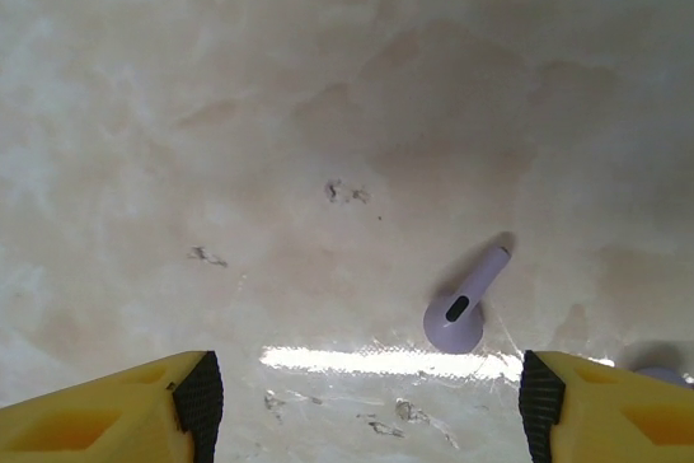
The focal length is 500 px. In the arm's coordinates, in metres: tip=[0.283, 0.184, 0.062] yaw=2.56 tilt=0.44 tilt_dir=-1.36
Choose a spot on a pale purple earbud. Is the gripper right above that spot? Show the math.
Pale purple earbud: pixel (465, 304)
Where the gripper would land: (429, 283)
Gap right in the picture ≈ 0.012 m
Gap up in the picture ≈ 0.000 m
Picture right, in the arm's axes = (cos(yaw), sin(yaw)) = (cos(2.56), sin(2.56)) = (-0.836, 0.549)
Picture up, in the arm's axes = (-sin(yaw), cos(yaw)) = (-0.549, -0.836)
Move = gap right × picture right + gap up × picture up = 0.012 × (-0.836, 0.549) + 0.000 × (-0.549, -0.836) = (-0.010, 0.007) m
Goal = tip + move = (0.283, 0.184) + (-0.010, 0.007) = (0.273, 0.191) m
Distance to move = √((-0.010)² + 0.007²) = 0.012 m
Lined up (within 0.02 m)? 0.012 < 0.02, so yes
